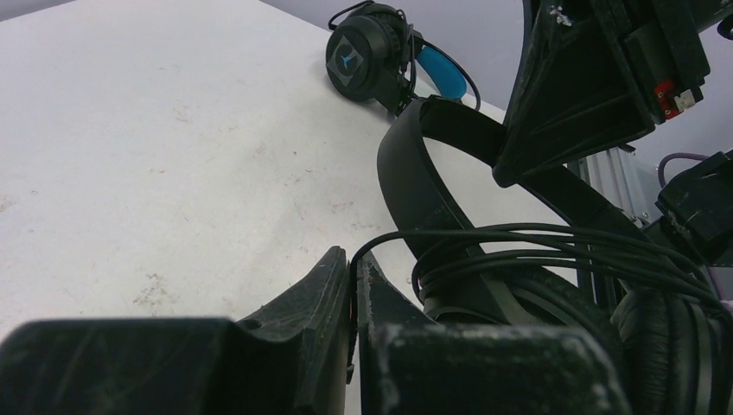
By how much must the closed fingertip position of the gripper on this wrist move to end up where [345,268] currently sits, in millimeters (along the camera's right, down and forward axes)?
(-1, 2, -24)

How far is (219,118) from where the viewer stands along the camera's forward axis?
412 millimetres

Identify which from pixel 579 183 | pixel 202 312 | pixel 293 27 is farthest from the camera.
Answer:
pixel 293 27

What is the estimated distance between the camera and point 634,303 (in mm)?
131

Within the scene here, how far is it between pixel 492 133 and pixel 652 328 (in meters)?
0.13

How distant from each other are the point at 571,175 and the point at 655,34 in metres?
0.08

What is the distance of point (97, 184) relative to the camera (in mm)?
314

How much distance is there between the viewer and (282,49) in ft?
1.78

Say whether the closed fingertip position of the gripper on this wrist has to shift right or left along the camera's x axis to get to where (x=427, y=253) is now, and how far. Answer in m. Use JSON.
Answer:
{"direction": "right", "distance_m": 0.027}

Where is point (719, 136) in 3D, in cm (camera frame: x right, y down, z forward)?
(56.5, -12.1, 58.8)

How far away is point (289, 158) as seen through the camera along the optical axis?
401mm

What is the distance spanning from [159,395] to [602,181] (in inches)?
25.77

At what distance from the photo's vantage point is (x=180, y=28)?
0.51 m

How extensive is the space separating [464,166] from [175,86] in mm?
360

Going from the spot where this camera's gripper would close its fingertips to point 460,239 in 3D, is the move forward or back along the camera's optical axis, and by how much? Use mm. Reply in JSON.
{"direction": "back", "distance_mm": 24}

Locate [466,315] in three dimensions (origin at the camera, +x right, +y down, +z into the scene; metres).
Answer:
(0.034, 0.034, 0.123)

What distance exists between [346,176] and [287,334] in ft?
1.14

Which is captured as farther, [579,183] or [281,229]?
[281,229]

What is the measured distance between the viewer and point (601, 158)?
608 millimetres

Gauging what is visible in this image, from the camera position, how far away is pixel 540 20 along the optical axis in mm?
178

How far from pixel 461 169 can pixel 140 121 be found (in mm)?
366

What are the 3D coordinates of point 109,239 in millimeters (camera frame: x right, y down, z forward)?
(-198, 21, 287)

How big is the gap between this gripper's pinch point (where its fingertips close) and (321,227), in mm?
206

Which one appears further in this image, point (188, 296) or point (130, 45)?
point (130, 45)

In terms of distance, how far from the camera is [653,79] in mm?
169

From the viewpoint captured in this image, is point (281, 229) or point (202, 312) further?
point (281, 229)

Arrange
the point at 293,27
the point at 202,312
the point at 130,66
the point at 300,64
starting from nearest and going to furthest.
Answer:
the point at 202,312 < the point at 130,66 < the point at 300,64 < the point at 293,27
